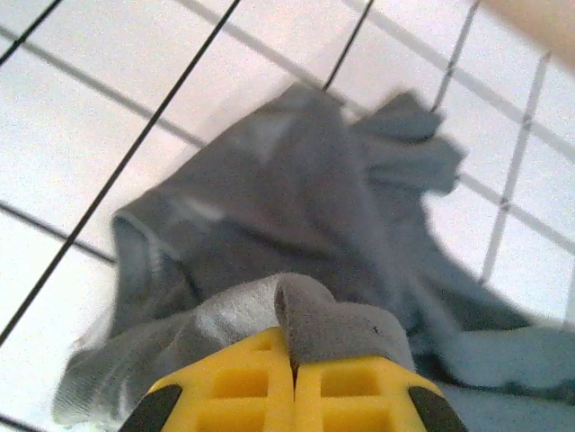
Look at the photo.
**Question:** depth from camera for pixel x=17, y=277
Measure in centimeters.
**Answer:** The depth is 21 cm.

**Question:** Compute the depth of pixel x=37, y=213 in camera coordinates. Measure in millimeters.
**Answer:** 219 mm, roughly.

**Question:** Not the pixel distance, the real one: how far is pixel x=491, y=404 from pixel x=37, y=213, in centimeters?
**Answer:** Estimated: 35 cm.

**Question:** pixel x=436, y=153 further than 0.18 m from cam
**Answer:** yes

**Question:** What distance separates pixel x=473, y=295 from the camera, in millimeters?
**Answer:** Pixel x=473, y=295 sits about 293 mm away.

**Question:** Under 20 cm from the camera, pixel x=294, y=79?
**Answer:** no

